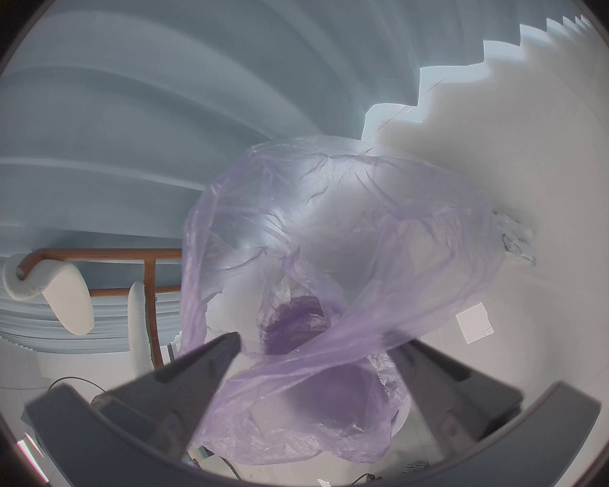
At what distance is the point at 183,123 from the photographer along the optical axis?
24.6 cm

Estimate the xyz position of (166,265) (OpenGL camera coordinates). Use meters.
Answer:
(-0.522, -0.080, -0.580)

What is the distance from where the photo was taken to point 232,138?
319mm

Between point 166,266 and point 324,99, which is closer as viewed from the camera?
point 324,99

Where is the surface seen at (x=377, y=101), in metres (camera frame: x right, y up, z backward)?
(0.176, 0.353, -0.358)

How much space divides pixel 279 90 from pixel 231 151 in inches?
6.26

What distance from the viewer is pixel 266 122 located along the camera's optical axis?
31.2 centimetres

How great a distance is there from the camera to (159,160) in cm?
24.4

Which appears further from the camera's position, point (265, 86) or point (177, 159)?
point (177, 159)

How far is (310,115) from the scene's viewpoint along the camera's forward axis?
11.25 inches

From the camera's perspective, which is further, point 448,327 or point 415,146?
point 415,146

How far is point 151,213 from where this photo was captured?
0.351 meters

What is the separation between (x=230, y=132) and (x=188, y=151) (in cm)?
8.9

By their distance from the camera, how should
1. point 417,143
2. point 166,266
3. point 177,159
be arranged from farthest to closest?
point 166,266, point 417,143, point 177,159

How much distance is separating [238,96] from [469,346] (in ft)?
2.010

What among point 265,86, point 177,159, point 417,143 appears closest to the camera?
point 265,86

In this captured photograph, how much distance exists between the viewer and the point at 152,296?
357 millimetres

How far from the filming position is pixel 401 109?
367 millimetres

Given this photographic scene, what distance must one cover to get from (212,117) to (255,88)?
118mm

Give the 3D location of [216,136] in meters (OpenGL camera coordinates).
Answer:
(-0.168, 0.204, -0.296)

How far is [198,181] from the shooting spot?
30.8cm

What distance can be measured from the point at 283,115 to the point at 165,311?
1.134 metres

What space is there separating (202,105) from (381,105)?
0.415 m
